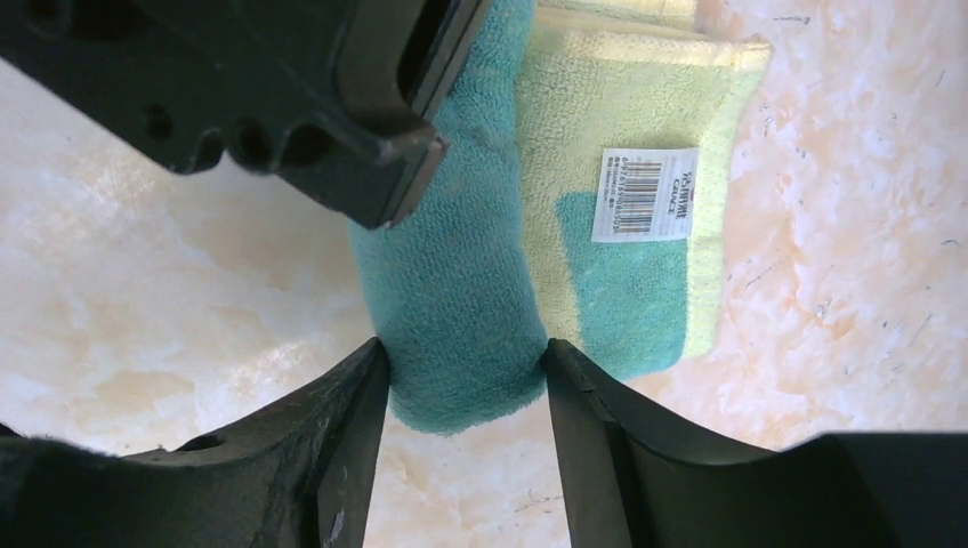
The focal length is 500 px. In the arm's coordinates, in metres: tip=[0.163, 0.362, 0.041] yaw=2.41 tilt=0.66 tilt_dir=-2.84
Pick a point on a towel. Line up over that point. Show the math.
Towel: at (630, 85)
Going straight down, the gripper lands at: (471, 345)
Error right in the picture ≈ 0.049 m
Error up in the picture ≈ 0.075 m
Picture right, in the arm's axes = (cos(yaw), sin(yaw)) = (cos(2.41), sin(2.41)) = (-0.744, 0.668)
Picture up, in the arm's axes = (-sin(yaw), cos(yaw)) = (-0.668, -0.744)
Move = error right × picture right + error up × picture up = 0.049 × (-0.744, 0.668) + 0.075 × (-0.668, -0.744) = (-0.087, -0.023) m
New position = tip + move = (0.163, 0.362) + (-0.087, -0.023) = (0.076, 0.339) m
Length of the move = √((-0.087)² + (-0.023)²) = 0.090 m
Lined up before moving (within 0.02 m)? 0.090 ≥ 0.02, so no
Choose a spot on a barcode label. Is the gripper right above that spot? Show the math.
Barcode label: at (646, 185)
Going straight down, the gripper lands at: (471, 345)
Error right in the picture ≈ 0.058 m
Error up in the picture ≈ 0.046 m
Picture right, in the arm's axes = (cos(yaw), sin(yaw)) = (cos(2.41), sin(2.41)) = (-0.744, 0.668)
Picture up, in the arm's axes = (-sin(yaw), cos(yaw)) = (-0.668, -0.744)
Move = error right × picture right + error up × picture up = 0.058 × (-0.744, 0.668) + 0.046 × (-0.668, -0.744) = (-0.074, 0.005) m
New position = tip + move = (0.163, 0.362) + (-0.074, 0.005) = (0.089, 0.367) m
Length of the move = √((-0.074)² + 0.005²) = 0.074 m
Lined up (within 0.02 m)? 0.074 ≥ 0.02, so no
